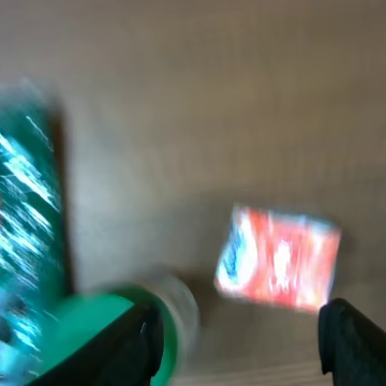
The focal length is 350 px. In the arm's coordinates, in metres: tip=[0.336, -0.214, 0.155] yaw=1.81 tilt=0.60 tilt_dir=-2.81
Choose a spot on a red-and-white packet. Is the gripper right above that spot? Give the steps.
Red-and-white packet: at (279, 257)
Spot straight below the gripper: (256, 274)
Offset right in the image: about 0.015 m
Offset up in the image: about 0.011 m
Image right, in the arm's axes = (cos(yaw), sin(yaw)) = (cos(1.81), sin(1.81)) = (-0.237, 0.972)
Image up, in the arm's axes = (-sin(yaw), cos(yaw)) = (-0.972, -0.237)
Move = offset right * image right + offset up * image up = 0.015 * (-0.237, 0.972) + 0.011 * (-0.972, -0.237) = (-0.014, 0.012) m
Target = tip + move = (0.336, -0.214) + (-0.014, 0.012) = (0.322, -0.202) m
Length of the move = sqrt((-0.014)^2 + 0.012^2) = 0.018 m
Lined up (within 0.02 m)? 0.018 < 0.02, so yes
